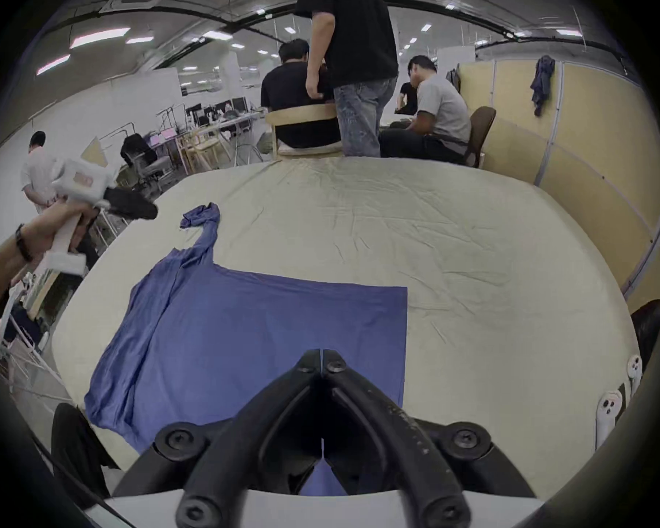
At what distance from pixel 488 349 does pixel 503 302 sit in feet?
0.334

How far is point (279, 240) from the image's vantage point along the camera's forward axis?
1.427ft

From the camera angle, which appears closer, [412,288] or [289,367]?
[289,367]

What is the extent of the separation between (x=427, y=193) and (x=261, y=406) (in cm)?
63.0

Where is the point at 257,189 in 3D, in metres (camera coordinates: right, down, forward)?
(-0.246, -0.256, 0.648)

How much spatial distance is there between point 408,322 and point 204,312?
33.4 centimetres

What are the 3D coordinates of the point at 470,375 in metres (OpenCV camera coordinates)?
(0.188, 0.149, 0.208)

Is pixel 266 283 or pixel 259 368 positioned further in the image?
pixel 266 283

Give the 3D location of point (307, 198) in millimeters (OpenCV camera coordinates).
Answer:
(-63, -183, 559)

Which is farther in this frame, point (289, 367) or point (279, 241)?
point (279, 241)

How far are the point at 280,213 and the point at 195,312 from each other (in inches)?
12.45

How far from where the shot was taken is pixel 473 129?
916 millimetres

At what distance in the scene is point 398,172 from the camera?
25.96 inches

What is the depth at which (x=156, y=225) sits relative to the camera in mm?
576

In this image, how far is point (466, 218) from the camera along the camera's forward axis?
44.6cm

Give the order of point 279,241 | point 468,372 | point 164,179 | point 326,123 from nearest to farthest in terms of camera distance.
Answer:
point 468,372, point 279,241, point 326,123, point 164,179

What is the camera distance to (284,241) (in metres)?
0.432

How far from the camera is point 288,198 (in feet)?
1.876

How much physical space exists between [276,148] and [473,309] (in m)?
1.433

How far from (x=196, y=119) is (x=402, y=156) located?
20.402ft

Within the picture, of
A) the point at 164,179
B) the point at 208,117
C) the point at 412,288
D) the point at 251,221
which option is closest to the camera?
the point at 412,288

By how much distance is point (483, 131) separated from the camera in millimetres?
856

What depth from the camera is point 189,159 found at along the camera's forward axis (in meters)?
2.512
